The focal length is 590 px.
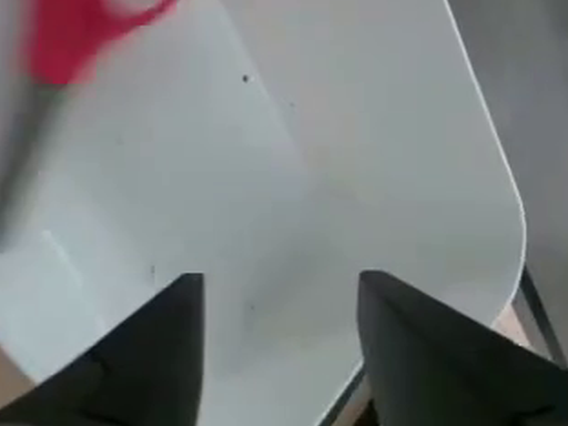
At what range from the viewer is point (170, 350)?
0.247ft

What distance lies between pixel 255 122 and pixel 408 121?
57mm

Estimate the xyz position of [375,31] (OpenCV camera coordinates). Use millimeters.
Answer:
(27, -53, 177)

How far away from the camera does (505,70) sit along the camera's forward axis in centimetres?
210.5

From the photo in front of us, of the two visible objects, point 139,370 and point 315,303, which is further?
point 315,303

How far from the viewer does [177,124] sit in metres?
0.200

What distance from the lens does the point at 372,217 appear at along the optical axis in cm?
21.4

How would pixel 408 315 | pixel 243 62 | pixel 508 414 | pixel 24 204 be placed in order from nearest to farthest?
pixel 508 414, pixel 408 315, pixel 24 204, pixel 243 62

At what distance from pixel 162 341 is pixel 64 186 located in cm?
11.4

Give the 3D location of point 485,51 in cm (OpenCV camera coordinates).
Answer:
(66.2, -53.4, 202.0)

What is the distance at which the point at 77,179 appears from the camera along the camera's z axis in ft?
0.589

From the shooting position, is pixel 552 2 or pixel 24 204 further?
pixel 552 2

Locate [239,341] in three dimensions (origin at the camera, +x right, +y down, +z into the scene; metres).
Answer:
(-0.016, 0.044, 0.205)

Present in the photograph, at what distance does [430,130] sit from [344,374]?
8.1 cm

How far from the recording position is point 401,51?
17.8 centimetres

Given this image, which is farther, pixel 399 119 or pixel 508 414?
pixel 399 119

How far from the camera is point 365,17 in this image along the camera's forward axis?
176 mm

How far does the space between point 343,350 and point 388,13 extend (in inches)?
4.11

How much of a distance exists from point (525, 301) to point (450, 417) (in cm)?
234.0

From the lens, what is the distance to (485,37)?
2.017 meters

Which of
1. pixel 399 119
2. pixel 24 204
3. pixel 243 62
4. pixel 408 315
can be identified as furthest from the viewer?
pixel 243 62

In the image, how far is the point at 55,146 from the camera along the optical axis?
174 mm

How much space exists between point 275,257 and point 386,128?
0.063 metres
